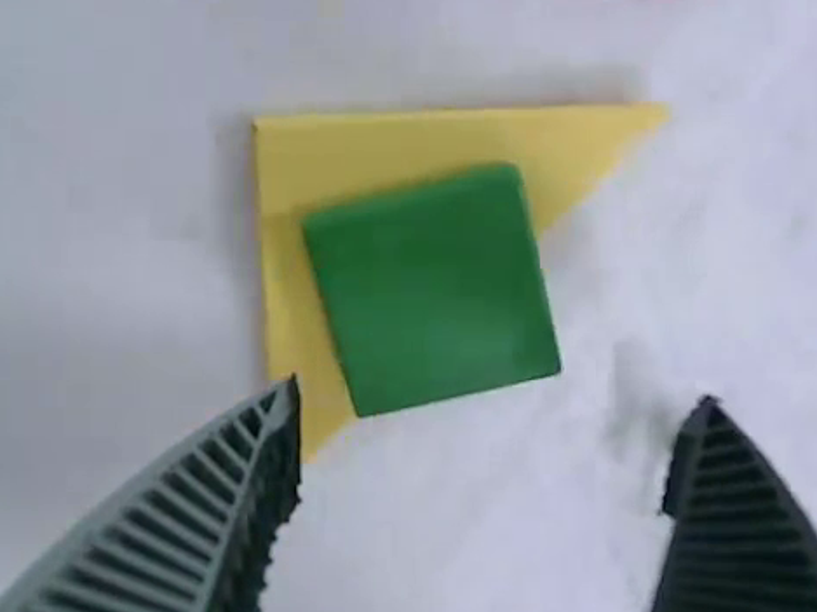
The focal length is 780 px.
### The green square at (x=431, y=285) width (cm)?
About 3.8 cm across.

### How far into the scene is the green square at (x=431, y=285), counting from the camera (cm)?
13.8 cm.

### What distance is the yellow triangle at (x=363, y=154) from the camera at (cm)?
I'd say 13.5 cm.

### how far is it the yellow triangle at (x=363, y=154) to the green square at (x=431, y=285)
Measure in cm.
Looks like 2.6 cm.

